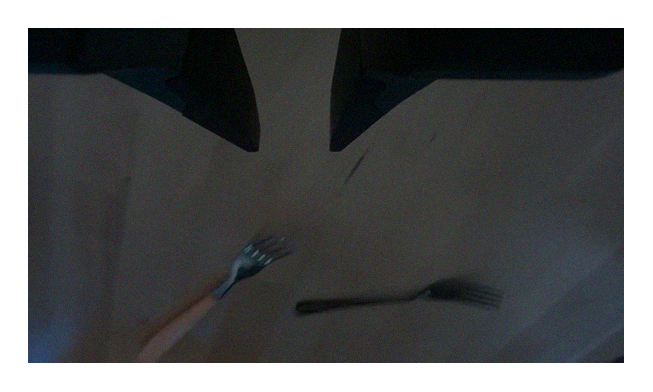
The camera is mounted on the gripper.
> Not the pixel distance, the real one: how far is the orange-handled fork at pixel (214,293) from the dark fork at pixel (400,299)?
15.9 cm
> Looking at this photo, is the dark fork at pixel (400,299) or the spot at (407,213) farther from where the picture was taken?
The dark fork at pixel (400,299)
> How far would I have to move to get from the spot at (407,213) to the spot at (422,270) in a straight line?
6.0 cm
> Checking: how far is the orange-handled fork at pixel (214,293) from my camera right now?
24.9 cm
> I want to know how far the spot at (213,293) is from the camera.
24.9 cm
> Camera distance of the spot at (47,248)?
22.9 cm
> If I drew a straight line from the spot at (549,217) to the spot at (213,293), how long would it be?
27.3 cm
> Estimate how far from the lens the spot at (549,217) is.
22.9 cm
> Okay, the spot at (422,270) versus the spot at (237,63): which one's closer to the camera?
The spot at (237,63)
